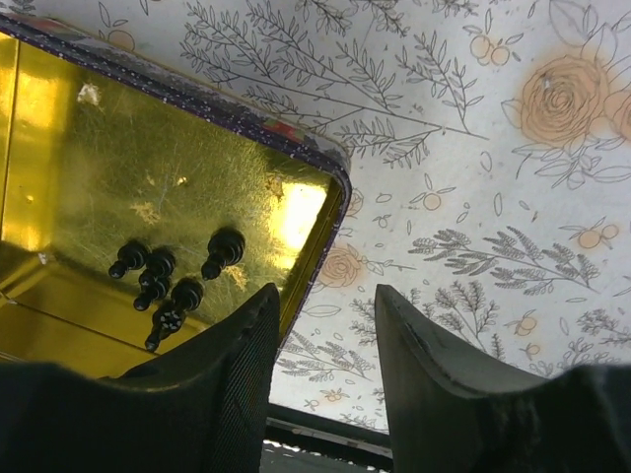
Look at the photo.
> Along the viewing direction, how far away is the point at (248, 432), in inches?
About 3.6 inches
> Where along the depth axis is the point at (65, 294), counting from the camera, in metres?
About 0.262 metres
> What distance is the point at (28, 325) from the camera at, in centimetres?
About 25.5 centimetres
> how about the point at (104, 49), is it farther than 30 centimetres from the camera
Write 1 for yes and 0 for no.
0
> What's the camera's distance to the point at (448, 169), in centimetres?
About 21.8 centimetres
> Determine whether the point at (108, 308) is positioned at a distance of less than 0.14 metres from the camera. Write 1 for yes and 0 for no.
0
